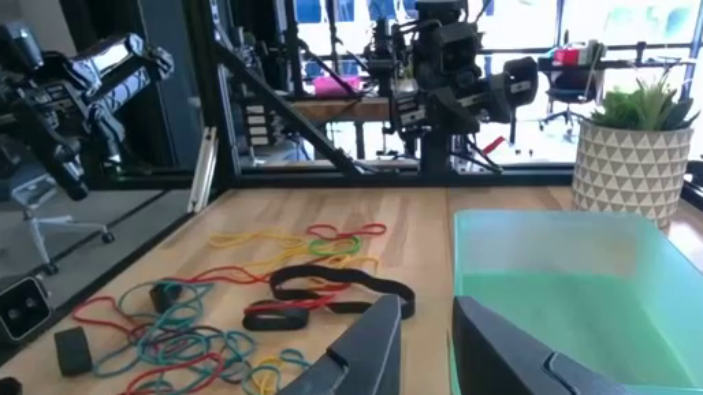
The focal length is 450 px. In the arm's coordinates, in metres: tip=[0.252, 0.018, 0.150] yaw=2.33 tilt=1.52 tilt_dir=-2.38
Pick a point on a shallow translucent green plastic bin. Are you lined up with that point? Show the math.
Shallow translucent green plastic bin: at (581, 274)
Where the gripper would land if it went straight down: below the image
Gap right in the image ≈ 0.168 m
Gap up in the image ≈ 0.309 m
Image right, in the arm's axes = (cos(yaw), sin(yaw)) = (cos(2.33), sin(2.33)) = (-0.688, 0.725)
Image up, in the arm's axes = (-sin(yaw), cos(yaw)) = (-0.725, -0.688)
Move = gap right × image right + gap up × image up = 0.168 × (-0.688, 0.725) + 0.309 × (-0.725, -0.688) = (-0.340, -0.091) m
Target = tip + move = (0.252, 0.018) + (-0.340, -0.091) = (-0.088, -0.073) m
Length of the move = √((-0.340)² + (-0.091)²) = 0.352 m
Lined up (within 0.02 m)? 0.352 ≥ 0.02, so no
